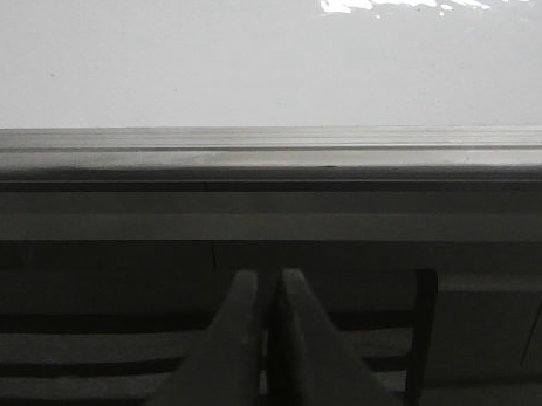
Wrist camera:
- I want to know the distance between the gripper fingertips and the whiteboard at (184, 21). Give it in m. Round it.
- 0.17 meters
